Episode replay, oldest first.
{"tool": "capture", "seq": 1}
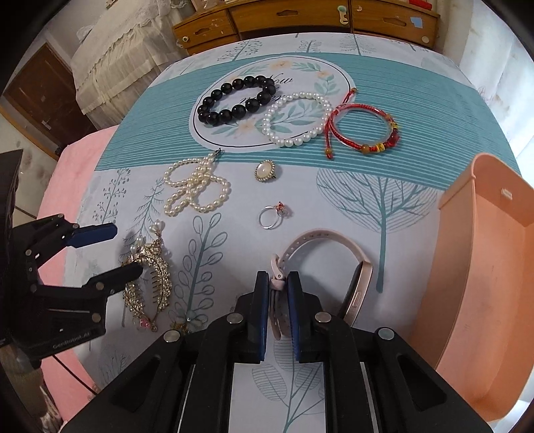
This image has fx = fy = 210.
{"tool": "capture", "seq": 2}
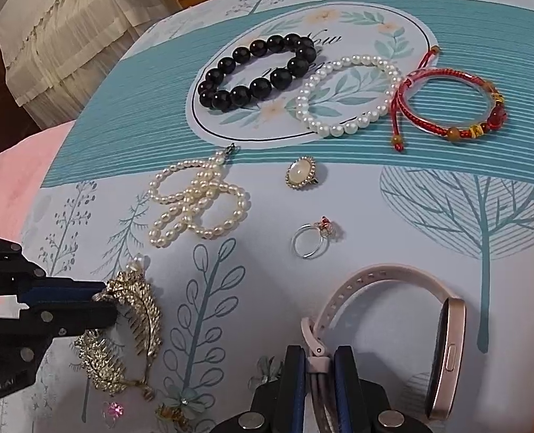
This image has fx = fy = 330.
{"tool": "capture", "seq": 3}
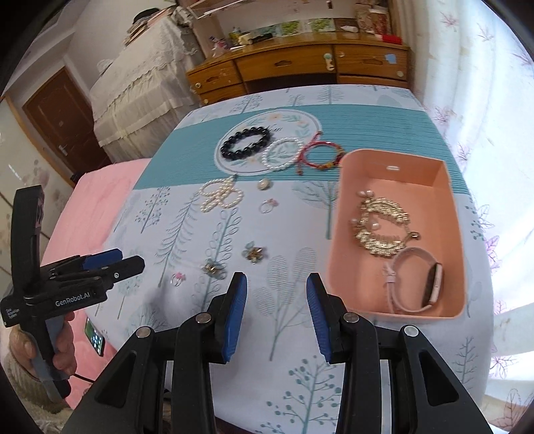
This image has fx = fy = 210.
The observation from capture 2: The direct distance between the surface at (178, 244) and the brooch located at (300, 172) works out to 81 mm.
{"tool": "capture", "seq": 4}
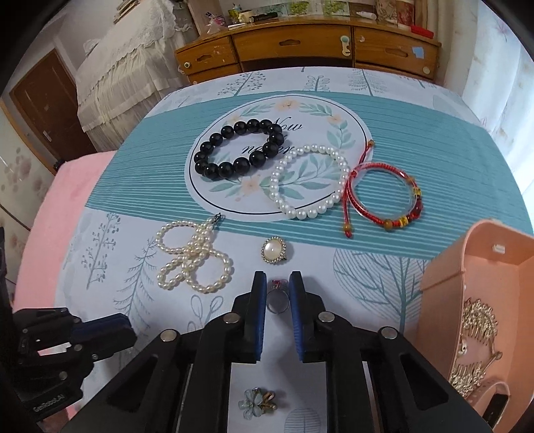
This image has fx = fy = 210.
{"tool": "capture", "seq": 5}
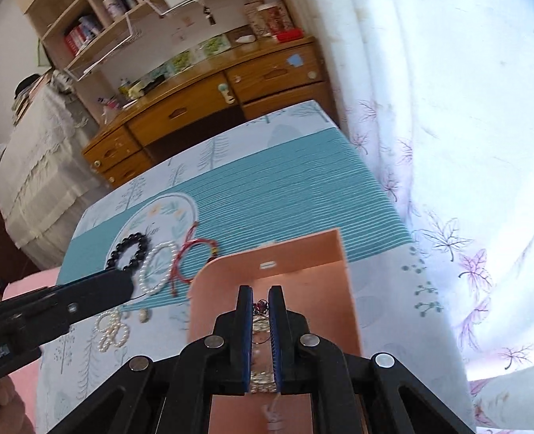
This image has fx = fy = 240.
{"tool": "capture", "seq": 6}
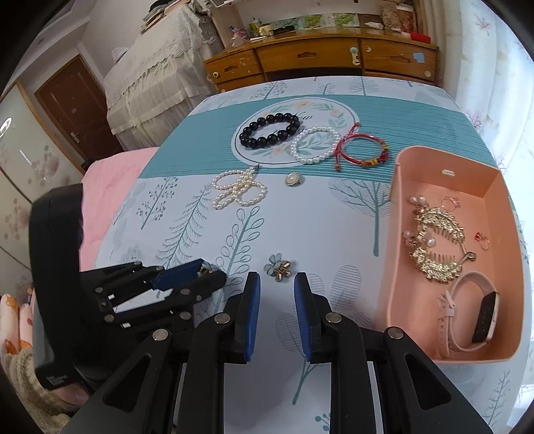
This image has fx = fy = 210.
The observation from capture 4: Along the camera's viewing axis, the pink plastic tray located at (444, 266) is 84 mm out.
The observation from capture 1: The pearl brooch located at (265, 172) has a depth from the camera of 156 mm.
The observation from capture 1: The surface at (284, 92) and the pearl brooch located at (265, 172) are 117 mm apart.
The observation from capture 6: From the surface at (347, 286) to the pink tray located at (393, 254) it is 51 mm.
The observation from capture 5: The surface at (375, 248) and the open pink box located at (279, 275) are 96 mm apart.
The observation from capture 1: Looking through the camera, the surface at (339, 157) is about 151 mm away.
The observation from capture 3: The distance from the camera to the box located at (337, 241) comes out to 173 mm.
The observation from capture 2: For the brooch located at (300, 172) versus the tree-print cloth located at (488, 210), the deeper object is the brooch.
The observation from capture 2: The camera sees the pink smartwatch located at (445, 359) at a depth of 86 mm.
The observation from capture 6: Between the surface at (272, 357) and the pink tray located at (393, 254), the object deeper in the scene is the surface at (272, 357).
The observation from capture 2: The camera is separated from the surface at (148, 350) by 159 mm.
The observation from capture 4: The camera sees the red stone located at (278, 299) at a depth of 127 mm.
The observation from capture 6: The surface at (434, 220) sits 147 mm from the camera.
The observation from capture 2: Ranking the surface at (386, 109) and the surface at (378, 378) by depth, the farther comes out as the surface at (386, 109).
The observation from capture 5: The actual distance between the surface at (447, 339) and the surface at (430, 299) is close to 38 mm.
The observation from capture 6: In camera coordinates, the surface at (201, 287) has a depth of 151 mm.
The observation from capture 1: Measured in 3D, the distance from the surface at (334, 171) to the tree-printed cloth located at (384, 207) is 46 mm.
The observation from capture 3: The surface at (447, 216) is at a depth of 161 mm.
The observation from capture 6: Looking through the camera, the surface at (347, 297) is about 149 mm away.
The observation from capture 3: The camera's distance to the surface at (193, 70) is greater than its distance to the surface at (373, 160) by 629 mm.
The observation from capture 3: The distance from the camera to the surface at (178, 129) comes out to 508 mm.
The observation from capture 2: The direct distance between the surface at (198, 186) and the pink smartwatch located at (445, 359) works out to 161 mm.
